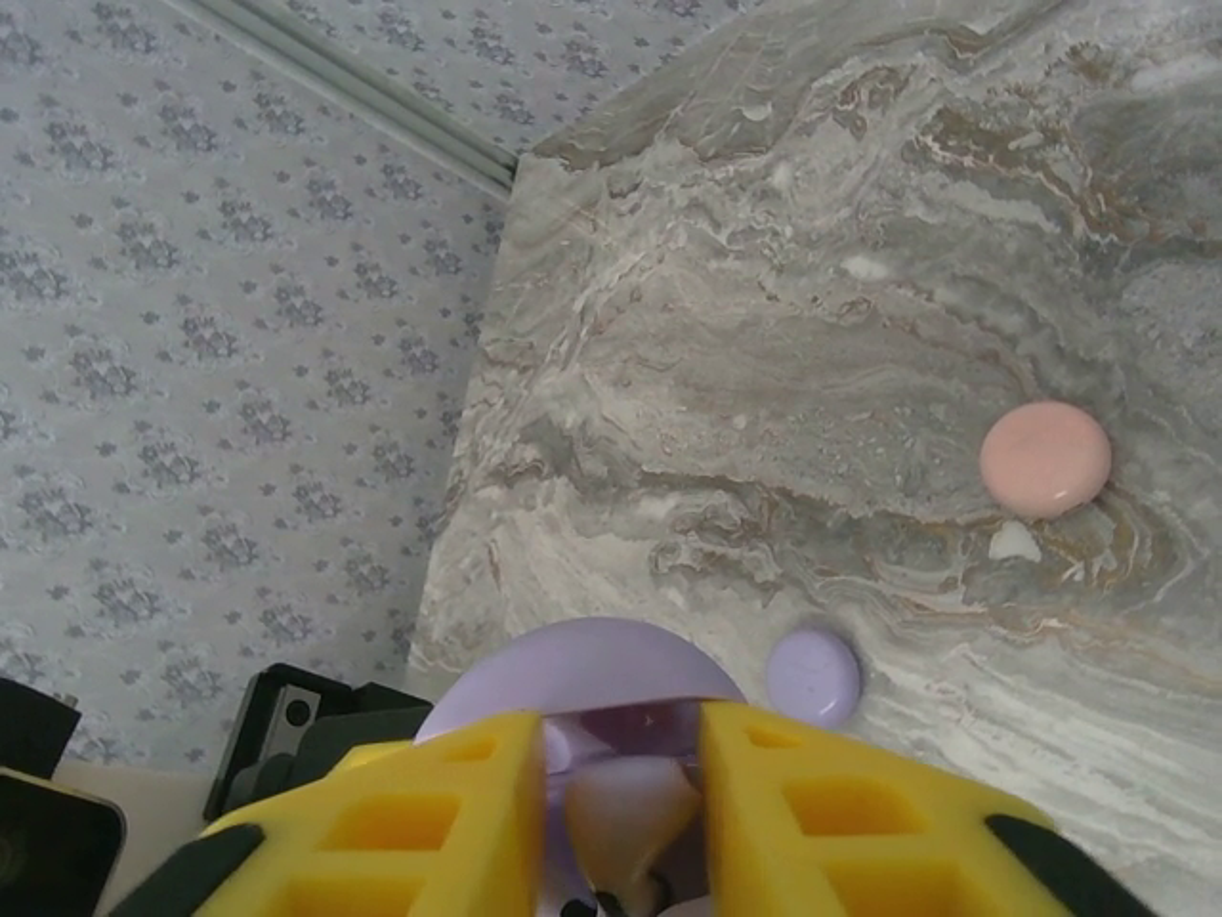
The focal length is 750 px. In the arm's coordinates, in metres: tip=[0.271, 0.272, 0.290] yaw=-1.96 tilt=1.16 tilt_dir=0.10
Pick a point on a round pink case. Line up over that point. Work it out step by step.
Round pink case: pixel (1045, 461)
Going straight down, the gripper lands at: (622, 741)
Error right in the picture ≈ -0.009 m, ignoring height (the point only appears right of the landing spot because of the viewpoint)
Error up in the picture ≈ 0.128 m
Picture right, in the arm's axes = (cos(yaw), sin(yaw)) = (cos(-1.96), sin(-1.96)) = (-0.379, -0.925)
Picture up, in the arm's axes = (-sin(yaw), cos(yaw)) = (0.925, -0.379)
Move = error right × picture right + error up × picture up = -0.009 × (-0.379, -0.925) + 0.128 × (0.925, -0.379) = (0.122, -0.040) m
New position = tip + move = (0.271, 0.272) + (0.122, -0.040) = (0.393, 0.232) m
Distance to move = √(0.122² + (-0.040)²) = 0.128 m
Lined up before the move (within 0.02 m)? 0.128 ≥ 0.02, so no
